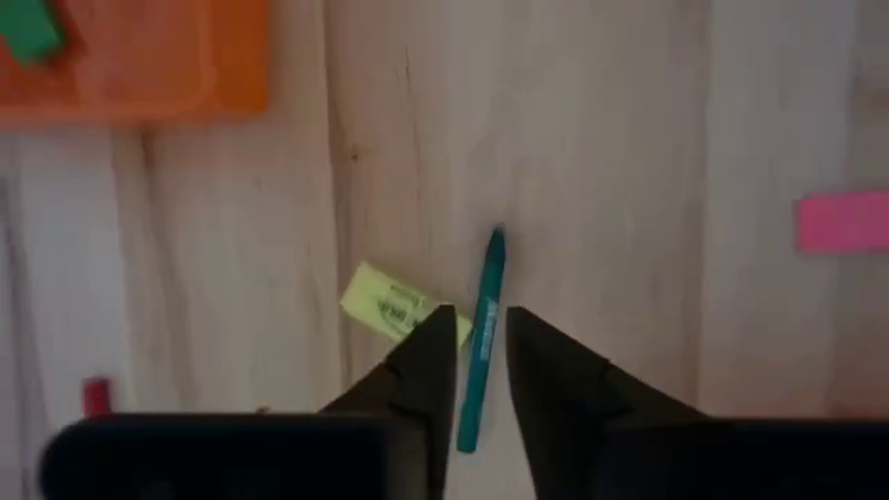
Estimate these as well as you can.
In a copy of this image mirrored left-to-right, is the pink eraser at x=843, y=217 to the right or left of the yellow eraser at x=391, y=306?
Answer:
left
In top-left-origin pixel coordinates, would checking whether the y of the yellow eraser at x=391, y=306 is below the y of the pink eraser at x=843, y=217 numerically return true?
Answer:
no
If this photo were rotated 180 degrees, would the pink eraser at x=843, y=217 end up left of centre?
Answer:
yes
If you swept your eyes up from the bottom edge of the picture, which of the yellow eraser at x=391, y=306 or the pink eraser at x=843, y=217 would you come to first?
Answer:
the yellow eraser
